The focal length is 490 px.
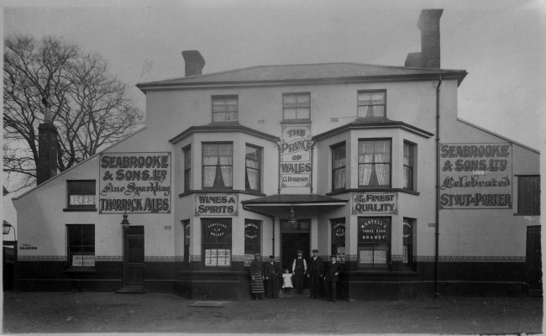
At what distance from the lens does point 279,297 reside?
1683 cm

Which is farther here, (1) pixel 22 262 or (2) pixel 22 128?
(2) pixel 22 128

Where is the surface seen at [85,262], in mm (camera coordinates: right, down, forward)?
(-7225, 3636, 18719)

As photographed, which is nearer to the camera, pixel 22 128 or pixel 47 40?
pixel 47 40

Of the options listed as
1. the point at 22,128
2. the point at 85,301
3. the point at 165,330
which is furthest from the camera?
the point at 22,128

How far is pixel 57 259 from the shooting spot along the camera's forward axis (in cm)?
1858

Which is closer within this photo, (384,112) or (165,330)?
(165,330)

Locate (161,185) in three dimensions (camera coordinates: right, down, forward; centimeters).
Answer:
(-425, 66, 1856)

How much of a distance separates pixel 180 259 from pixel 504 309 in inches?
433

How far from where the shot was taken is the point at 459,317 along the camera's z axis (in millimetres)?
12539

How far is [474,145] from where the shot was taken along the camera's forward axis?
1733 cm

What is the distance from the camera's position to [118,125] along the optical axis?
28.7 m

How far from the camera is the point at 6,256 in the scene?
19625 mm

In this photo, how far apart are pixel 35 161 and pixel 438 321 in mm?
20493

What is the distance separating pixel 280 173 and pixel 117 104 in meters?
13.3

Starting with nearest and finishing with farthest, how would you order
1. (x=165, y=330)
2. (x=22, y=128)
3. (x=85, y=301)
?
(x=165, y=330) → (x=85, y=301) → (x=22, y=128)

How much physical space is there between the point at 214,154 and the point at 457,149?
28.5ft

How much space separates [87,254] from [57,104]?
10.0 m

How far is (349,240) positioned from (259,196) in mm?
3573

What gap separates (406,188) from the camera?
1705 cm

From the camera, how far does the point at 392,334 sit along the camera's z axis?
10617mm

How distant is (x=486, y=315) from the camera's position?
42.3ft

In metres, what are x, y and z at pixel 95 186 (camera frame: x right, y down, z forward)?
(-6.86, 0.70, 18.78)
